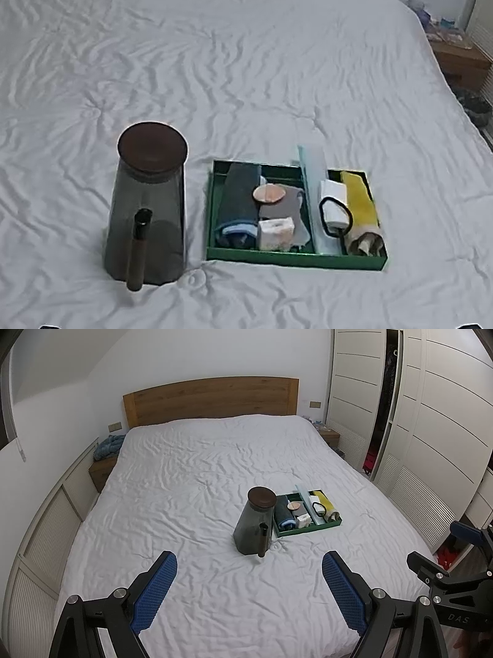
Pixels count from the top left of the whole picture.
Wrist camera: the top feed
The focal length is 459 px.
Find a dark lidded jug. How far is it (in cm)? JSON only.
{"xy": [148, 206], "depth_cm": 60.2}
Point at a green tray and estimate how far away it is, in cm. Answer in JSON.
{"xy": [297, 256], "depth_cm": 75.4}
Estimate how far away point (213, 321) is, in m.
0.67
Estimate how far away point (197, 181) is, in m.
0.85
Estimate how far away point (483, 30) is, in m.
1.91
